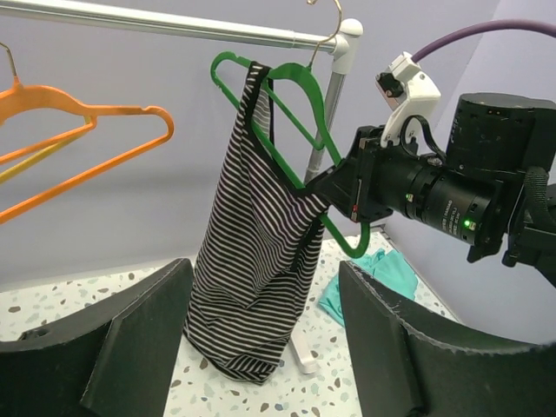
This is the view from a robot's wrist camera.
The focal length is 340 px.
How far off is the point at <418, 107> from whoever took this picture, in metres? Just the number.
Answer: 0.310
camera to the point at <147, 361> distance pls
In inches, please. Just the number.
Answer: 3.8
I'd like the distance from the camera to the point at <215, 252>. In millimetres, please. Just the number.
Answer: 574
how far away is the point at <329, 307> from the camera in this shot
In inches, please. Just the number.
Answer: 30.7
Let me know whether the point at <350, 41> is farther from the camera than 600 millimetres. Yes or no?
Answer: No
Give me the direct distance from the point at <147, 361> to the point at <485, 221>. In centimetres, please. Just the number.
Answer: 26.2
